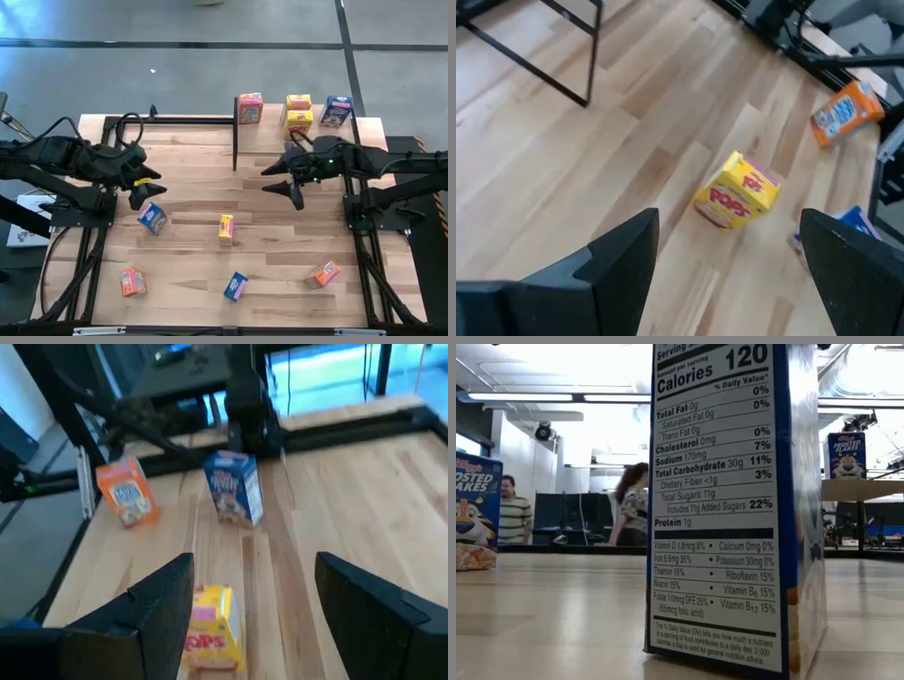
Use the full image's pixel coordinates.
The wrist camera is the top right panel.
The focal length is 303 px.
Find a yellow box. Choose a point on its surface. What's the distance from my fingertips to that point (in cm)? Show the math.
Where the fingertips would meet: pixel (734, 223), depth ≈ 11.0 cm
Yellow box: pixel (738, 190), depth ≈ 35.9 cm
Forward = object depth - fingertip depth = 35.9 - 11.0 = 24.9 cm
Right of the fingertips ≈ 2.8 cm
Down from the fingertips ≈ 0.5 cm
Distance = sqrt(forward^2 + right^2 + down^2) = sqrt(24.9^2 + 2.8^2 + 0.5^2) = 25.1 cm
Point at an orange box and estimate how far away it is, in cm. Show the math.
Position in the image: (845, 110)
Edge pixels: (813, 128), (875, 96)
Apparent size = sqrt((875 - 813)^2 + (128 - 96)^2) = 70 px
Actual size ≈ 12.9 cm
Distance from the camera = focal length * actual size / apparent size = 303 * 12.9 / 70 = 55.8 cm
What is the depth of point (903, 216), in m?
2.01
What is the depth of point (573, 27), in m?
0.50
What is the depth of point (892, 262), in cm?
6.6
